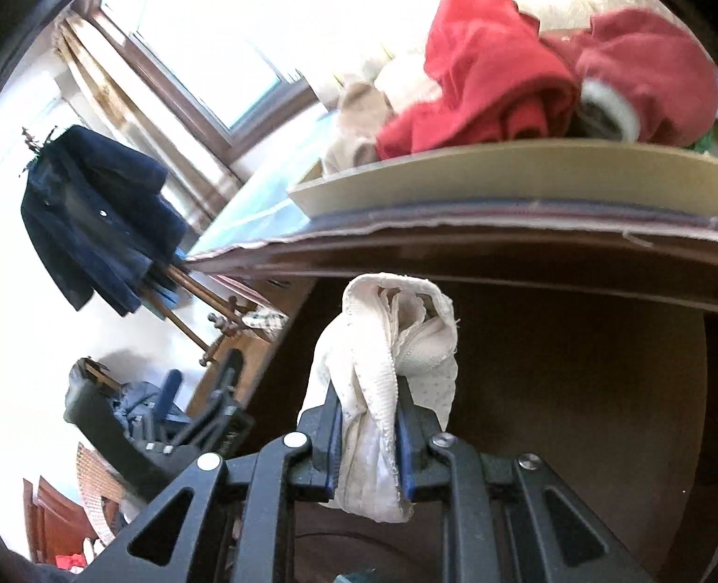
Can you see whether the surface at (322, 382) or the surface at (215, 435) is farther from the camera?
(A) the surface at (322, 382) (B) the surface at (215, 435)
B

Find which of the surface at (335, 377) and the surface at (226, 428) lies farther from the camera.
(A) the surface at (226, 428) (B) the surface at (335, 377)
A

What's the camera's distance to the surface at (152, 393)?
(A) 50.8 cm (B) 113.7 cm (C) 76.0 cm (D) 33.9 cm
B

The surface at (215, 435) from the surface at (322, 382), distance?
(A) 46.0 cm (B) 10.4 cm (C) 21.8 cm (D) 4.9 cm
B

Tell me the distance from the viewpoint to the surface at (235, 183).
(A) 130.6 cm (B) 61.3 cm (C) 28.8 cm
A

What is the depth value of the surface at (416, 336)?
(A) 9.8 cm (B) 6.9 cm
A

